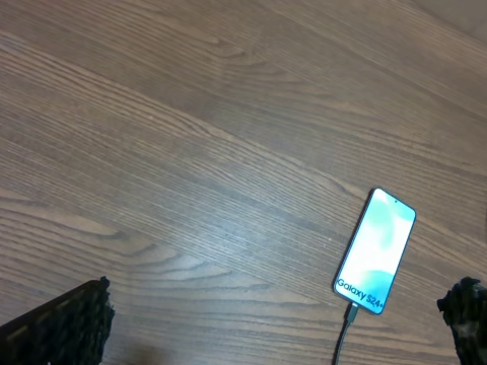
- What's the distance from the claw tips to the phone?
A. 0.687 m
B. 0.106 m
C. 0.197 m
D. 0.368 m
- D. 0.368 m
